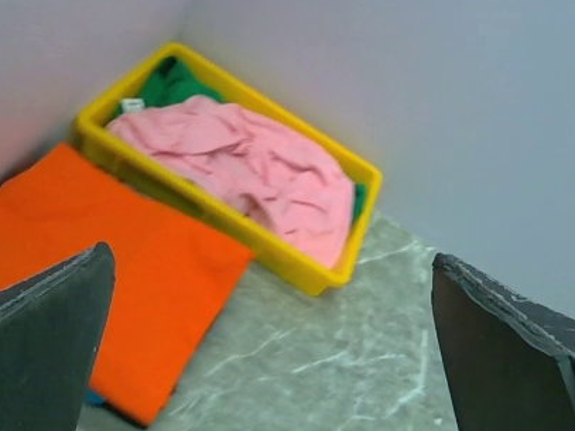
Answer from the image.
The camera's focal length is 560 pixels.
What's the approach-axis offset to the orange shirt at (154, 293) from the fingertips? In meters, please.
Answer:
0.182 meters
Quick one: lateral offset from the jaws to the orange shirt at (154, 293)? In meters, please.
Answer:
0.129 meters left
